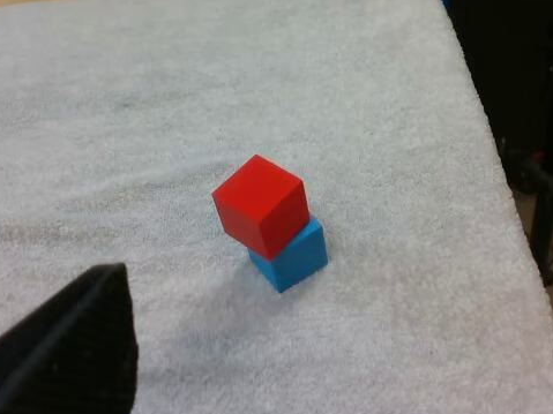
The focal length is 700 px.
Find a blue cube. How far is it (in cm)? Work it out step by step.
Position in the image: (303, 257)
Edges: (262, 273), (323, 239)
Apparent size = √((323 − 262)² + (273 − 239)²) = 70 px
Actual size ≈ 4.3 cm
Distance = focal length × actual size ÷ apparent size = 700 × 4.3 ÷ 70 = 43.0 cm
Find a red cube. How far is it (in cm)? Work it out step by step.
Position in the image: (261, 202)
Edges: (232, 176), (294, 236)
Apparent size = √((294 − 232)² + (236 − 176)²) = 86 px
Actual size ≈ 5.1 cm
Distance = focal length × actual size ÷ apparent size = 700 × 5.1 ÷ 86 = 41.5 cm
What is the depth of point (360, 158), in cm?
51.7
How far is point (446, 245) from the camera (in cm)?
45.3
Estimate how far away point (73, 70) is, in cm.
62.4
